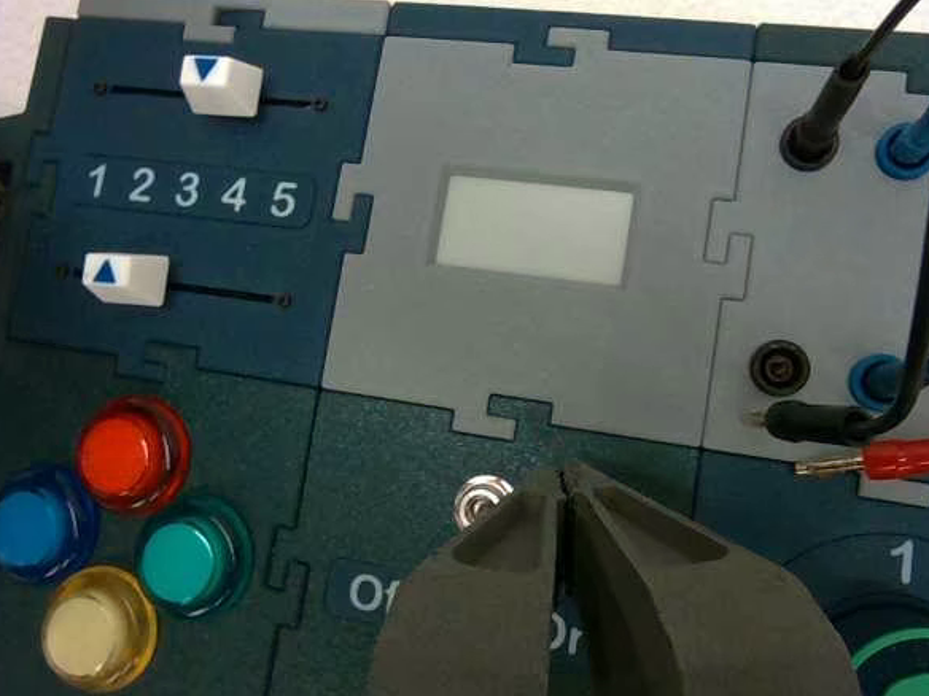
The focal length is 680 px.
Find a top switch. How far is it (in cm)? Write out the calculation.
Location: (220, 81)
Opposite edges: (218, 115), (222, 55)
Size in pixels = √((222 - 218)² + (115 - 55)²) = 60 px
True size ≈ 1.6 cm
Distance from the camera = focal length × true size / size in pixels = 680 × 1.6 / 60 = 18.1 cm
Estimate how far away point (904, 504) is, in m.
0.155
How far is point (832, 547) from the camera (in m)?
0.157
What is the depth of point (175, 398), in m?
0.185
